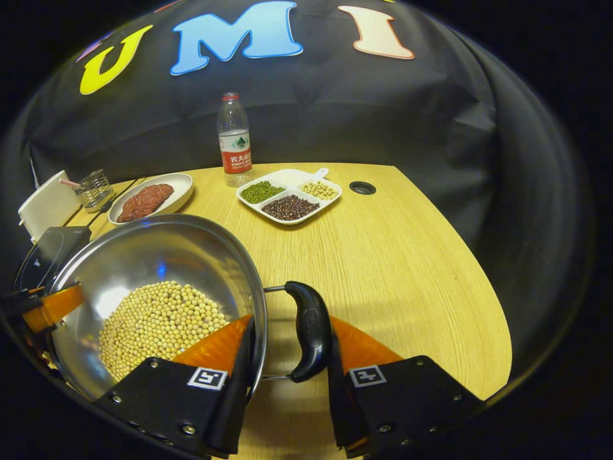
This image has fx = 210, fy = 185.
Judging by eye, the table near (416, 255) is 24.9 centimetres from the camera.
Checking pixel (329, 240) against pixel (338, 131), the farther from the camera turns out to be pixel (338, 131).
Comparing pixel (259, 338) with pixel (330, 165), the nearer to the camera is pixel (259, 338).
The depth at pixel (427, 173) is 49.1 centimetres.
The estimated depth of pixel (355, 98) from the camera is 38.4 centimetres.
The distance between the lens and pixel (341, 92) is 37.7 centimetres.
The distance from the table near (416, 255) to pixel (330, 165) is 33.6 centimetres.
